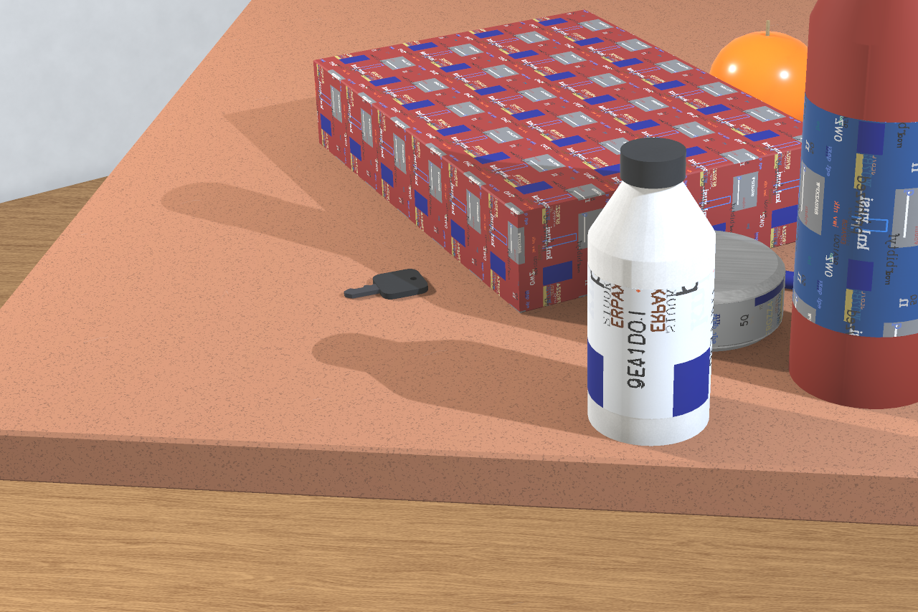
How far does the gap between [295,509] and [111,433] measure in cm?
165.2

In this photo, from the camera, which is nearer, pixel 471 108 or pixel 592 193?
pixel 592 193

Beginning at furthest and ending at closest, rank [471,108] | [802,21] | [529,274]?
[802,21], [471,108], [529,274]

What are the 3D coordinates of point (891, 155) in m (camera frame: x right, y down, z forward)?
(0.197, -0.069, 0.797)

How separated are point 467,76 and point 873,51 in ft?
1.299

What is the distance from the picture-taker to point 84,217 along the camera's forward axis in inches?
43.23

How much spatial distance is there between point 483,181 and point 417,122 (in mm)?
102

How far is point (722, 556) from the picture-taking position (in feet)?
7.740

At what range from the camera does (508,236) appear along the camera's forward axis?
950 millimetres

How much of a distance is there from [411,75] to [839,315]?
0.394m

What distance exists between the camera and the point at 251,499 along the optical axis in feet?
8.278

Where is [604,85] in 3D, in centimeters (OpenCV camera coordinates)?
(9.2, -13.9, 110.5)

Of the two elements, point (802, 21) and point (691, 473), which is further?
point (802, 21)

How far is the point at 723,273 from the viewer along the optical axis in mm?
918

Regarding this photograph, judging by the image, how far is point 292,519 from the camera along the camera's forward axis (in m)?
2.472

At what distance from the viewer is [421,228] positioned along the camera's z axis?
3.487ft

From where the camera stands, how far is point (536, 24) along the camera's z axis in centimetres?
122.1
